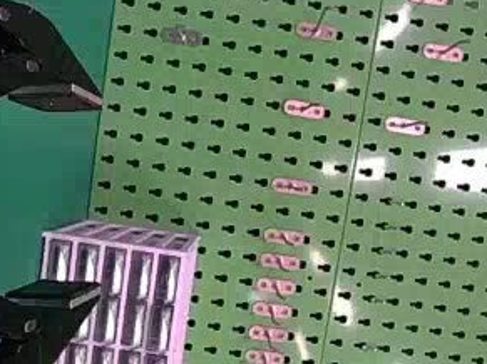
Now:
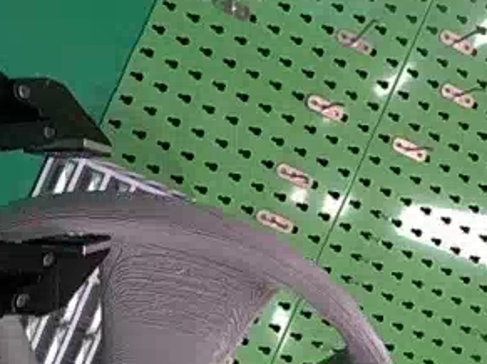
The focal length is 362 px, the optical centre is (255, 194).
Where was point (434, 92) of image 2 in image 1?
[416, 57]
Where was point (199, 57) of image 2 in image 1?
[165, 97]
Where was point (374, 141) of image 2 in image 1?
[364, 127]
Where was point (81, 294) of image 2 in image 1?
[111, 363]
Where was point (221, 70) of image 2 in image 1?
[190, 103]
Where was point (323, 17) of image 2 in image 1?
[277, 16]
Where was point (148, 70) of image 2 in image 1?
[120, 125]
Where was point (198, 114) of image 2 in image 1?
[179, 153]
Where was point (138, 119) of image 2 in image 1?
[124, 174]
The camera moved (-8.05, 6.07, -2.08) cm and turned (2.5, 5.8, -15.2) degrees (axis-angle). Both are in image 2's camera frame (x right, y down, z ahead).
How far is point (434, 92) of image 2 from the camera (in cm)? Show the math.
Same point in image 1: (416, 57)
Lens distortion: small
Without the rotation = (416, 57) rotated by (-2.5, -5.8, 15.2) degrees = (399, 119)
Shift in x = 399 - 434 = -35 px
Pixels from centre = 399 - 255 = 144 px
Depth = (focal length * move right - pixels from centre * move ahead) / shift = (362 * (-8.05) - 144 * (-2.08)) / (-35) = (-2914.1 - (-299.52)) / (-35) = -2614.58 / (-35) = 74.7 cm
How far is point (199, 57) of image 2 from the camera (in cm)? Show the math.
Same point in image 1: (165, 97)
Lens distortion: small
Without the rotation = (165, 97) rotated by (-2.5, -5.8, 15.2) degrees = (154, 86)
Shift in x = 154 - 199 = -45 px
Pixels from centre = 154 - 255 = -101 px
Depth = (focal length * move right - pixels from centre * move ahead) / shift = (362 * (-8.05) - (-101) * (-2.08)) / (-45) = (-2914.1 - 210.08) / (-45) = -3124.18 / (-45) = 69.4 cm
